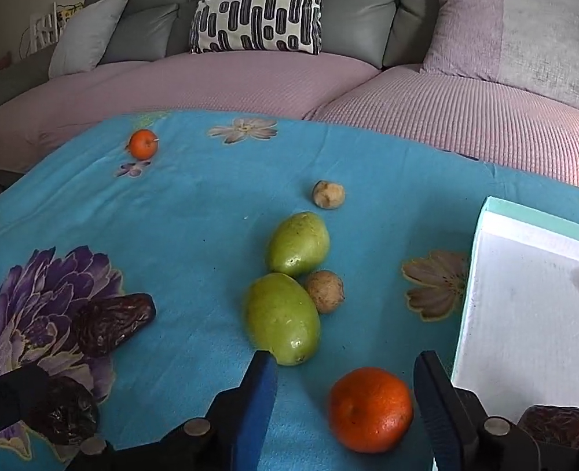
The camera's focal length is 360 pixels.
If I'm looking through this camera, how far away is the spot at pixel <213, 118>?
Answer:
About 457mm
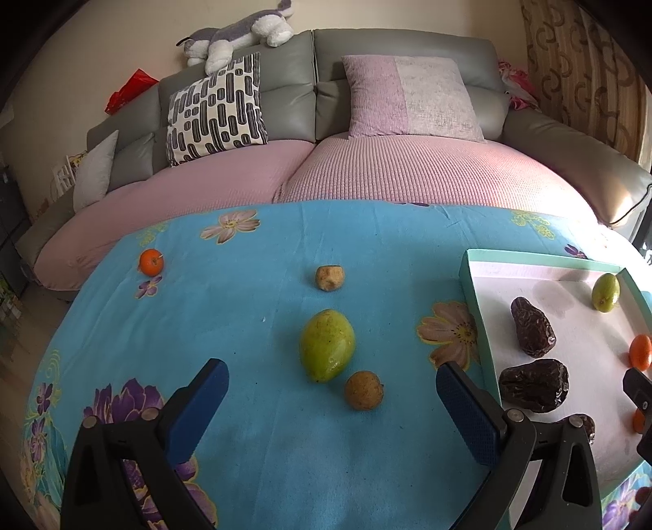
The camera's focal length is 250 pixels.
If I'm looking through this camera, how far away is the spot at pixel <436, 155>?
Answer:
About 438mm
